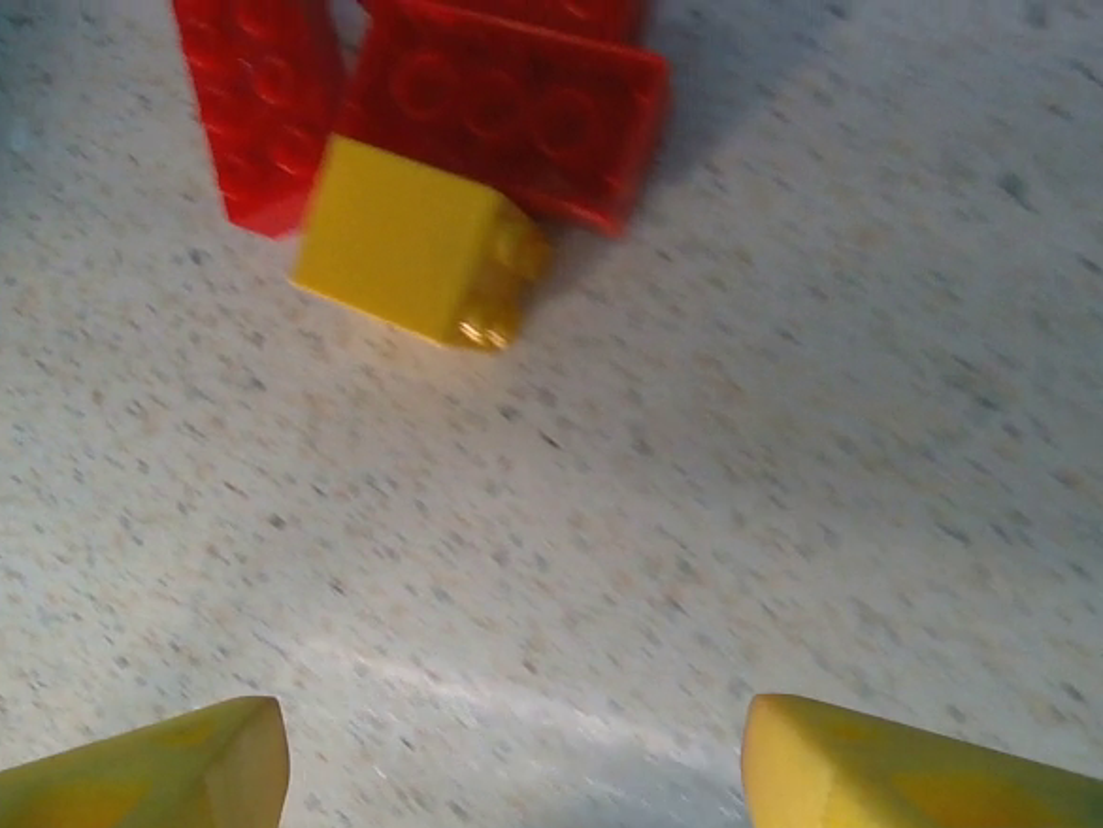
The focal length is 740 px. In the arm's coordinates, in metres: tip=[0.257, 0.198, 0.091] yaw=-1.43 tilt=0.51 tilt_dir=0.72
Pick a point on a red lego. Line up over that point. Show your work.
Red lego: pixel (266, 66)
Going straight down, the gripper lands at: (615, 596)
Offset right in the picture ≈ -0.072 m
Offset up in the picture ≈ 0.119 m
Picture right, in the arm's axes = (cos(yaw), sin(yaw)) = (cos(-1.43), sin(-1.43)) = (0.140, -0.990)
Picture up, in the arm's axes = (-sin(yaw), cos(yaw)) = (0.990, 0.140)
Move = offset right × picture right + offset up × picture up = -0.072 × (0.140, -0.990) + 0.119 × (0.990, 0.140) = (0.108, 0.088) m
New position = tip + move = (0.257, 0.198) + (0.108, 0.088) = (0.365, 0.286) m
Length of the move = √(0.108² + 0.088²) = 0.139 m
Lined up to begin with (within 0.02 m)? 0.139 ≥ 0.02, so no
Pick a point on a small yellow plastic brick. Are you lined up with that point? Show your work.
Small yellow plastic brick: pixel (417, 246)
Going straight down, the gripper lands at: (615, 596)
Offset right in the picture ≈ -0.033 m
Offset up in the picture ≈ 0.074 m
Picture right, in the arm's axes = (cos(yaw), sin(yaw)) = (cos(-1.43), sin(-1.43)) = (0.140, -0.990)
Picture up, in the arm's axes = (-sin(yaw), cos(yaw)) = (0.990, 0.140)
Move = offset right × picture right + offset up × picture up = -0.033 × (0.140, -0.990) + 0.074 × (0.990, 0.140) = (0.069, 0.043) m
New position = tip + move = (0.257, 0.198) + (0.069, 0.043) = (0.326, 0.241) m
Length of the move = √(0.069² + 0.043²) = 0.081 m
Lined up (within 0.02 m)? 0.081 ≥ 0.02, so no
